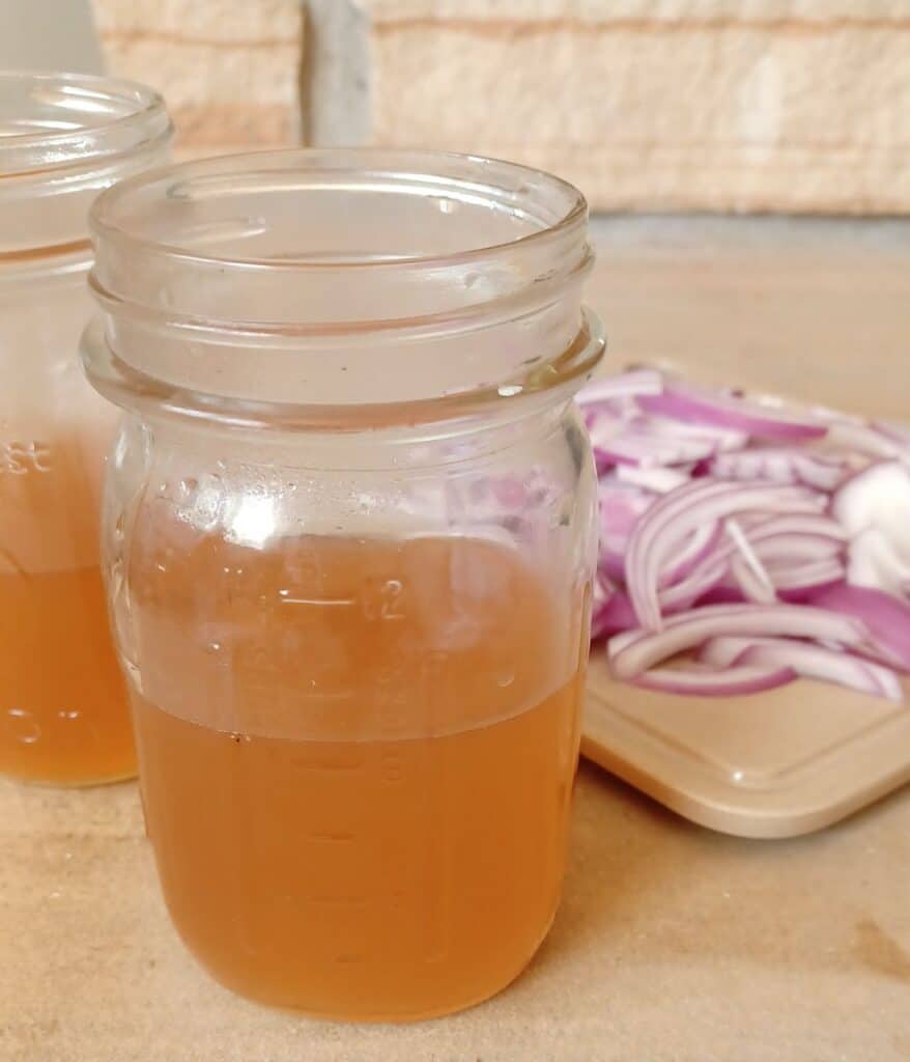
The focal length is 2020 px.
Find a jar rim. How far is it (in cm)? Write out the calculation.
Location: (340, 288)
Edges: (93, 292), (581, 279)
Size in the image = sqrt((581 - 93)**2 + (292 - 279)**2) = 488 px
True size ~ 7.6 cm
Distance from the camera = focal length * true size / size in the image = 2020 * 7.6 / 488 = 31.5 cm
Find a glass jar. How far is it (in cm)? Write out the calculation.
Location: (351, 559)
Edges: (333, 150), (371, 1017)
Size in the image = sqrt((371 - 333)**2 + (1017 - 150)**2) = 868 px
True size ~ 14.2 cm
Distance from the camera = focal length * true size / size in the image = 2020 * 14.2 / 868 = 33.0 cm
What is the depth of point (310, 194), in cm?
35.4
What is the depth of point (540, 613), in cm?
33.8
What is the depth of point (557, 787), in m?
0.343
